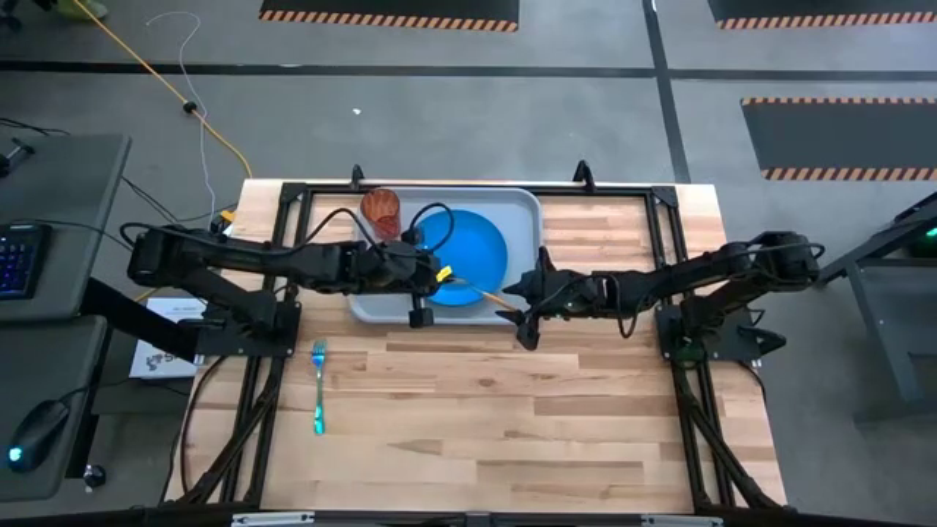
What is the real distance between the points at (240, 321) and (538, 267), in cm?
58.1
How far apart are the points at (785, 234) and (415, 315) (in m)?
0.603
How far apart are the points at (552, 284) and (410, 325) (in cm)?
26.3
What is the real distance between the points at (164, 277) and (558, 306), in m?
0.627
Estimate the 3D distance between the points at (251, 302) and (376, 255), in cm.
34.1
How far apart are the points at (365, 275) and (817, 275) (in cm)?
67.5
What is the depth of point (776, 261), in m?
0.695
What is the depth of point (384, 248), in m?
0.716
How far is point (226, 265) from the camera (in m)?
0.692
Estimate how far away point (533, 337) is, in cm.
85.4
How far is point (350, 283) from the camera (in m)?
0.727
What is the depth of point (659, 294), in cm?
76.6
